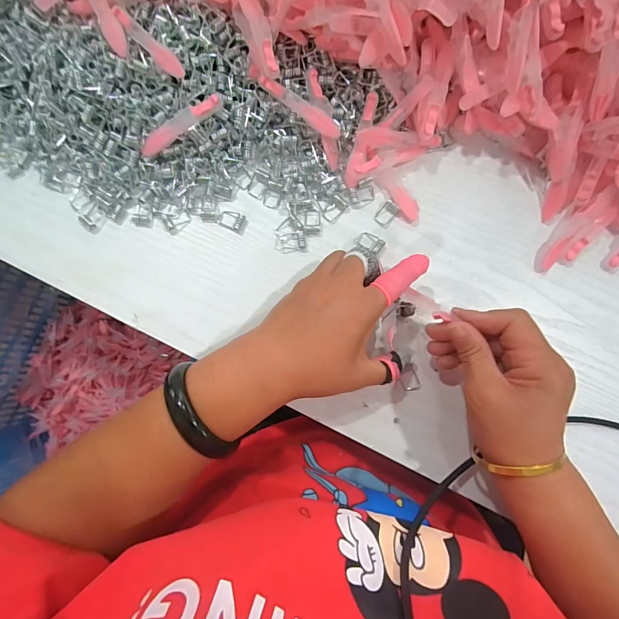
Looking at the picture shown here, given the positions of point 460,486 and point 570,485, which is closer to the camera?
point 570,485

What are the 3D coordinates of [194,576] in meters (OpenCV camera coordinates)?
(-0.054, 0.125, 0.175)

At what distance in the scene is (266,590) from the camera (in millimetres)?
174

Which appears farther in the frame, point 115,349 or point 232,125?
point 115,349

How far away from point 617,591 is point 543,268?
225 mm

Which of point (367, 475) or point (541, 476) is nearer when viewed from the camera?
point (541, 476)

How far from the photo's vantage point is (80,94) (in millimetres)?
306

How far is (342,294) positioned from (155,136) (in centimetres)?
21.1

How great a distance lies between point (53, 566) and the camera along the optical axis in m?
0.193

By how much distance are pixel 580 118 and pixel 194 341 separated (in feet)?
1.180

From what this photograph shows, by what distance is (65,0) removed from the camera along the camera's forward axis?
0.996 feet

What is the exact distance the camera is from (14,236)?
0.324 m

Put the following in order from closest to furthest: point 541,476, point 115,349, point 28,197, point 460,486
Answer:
point 541,476 < point 460,486 < point 28,197 < point 115,349

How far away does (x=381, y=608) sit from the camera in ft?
0.627

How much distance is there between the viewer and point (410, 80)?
0.311 meters

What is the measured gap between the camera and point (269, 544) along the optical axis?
0.640ft

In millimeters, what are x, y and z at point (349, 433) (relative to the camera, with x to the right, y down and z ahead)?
(32, 99, 297)

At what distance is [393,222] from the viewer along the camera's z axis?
326 mm

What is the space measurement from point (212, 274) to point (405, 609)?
0.848 ft

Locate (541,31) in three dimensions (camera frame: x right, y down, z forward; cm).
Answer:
(17.0, -20.5, 27.4)

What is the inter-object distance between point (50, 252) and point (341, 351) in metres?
0.266

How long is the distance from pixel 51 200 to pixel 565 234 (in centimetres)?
44.4

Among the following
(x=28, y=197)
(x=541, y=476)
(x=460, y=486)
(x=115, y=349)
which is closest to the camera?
(x=541, y=476)
